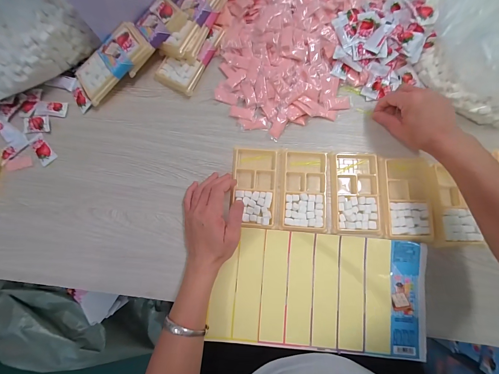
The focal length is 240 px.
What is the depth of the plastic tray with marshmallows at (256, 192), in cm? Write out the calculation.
Opposite edges: (256, 149), (252, 227)
Actual size ≈ 13.0 cm
Size in pixels = √((256 - 252)² + (227 - 149)²) = 78 px
Distance = focal length · actual size / size in pixels = 240 · 13.0 / 78 = 40.0 cm
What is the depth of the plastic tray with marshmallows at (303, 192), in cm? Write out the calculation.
Opposite edges: (303, 152), (302, 230)
Actual size ≈ 13.0 cm
Size in pixels = √((303 - 302)² + (230 - 152)²) = 78 px
Distance = focal length · actual size / size in pixels = 240 · 13.0 / 78 = 40.0 cm
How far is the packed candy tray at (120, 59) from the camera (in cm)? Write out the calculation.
Opposite edges: (141, 35), (86, 94)
Actual size ≈ 13.8 cm
Size in pixels = √((141 - 86)² + (94 - 35)²) = 81 px
Distance = focal length · actual size / size in pixels = 240 · 13.8 / 81 = 40.9 cm
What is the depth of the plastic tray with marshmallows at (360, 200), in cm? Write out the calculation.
Opposite edges: (355, 153), (358, 234)
Actual size ≈ 13.3 cm
Size in pixels = √((358 - 355)² + (234 - 153)²) = 81 px
Distance = focal length · actual size / size in pixels = 240 · 13.3 / 81 = 39.4 cm
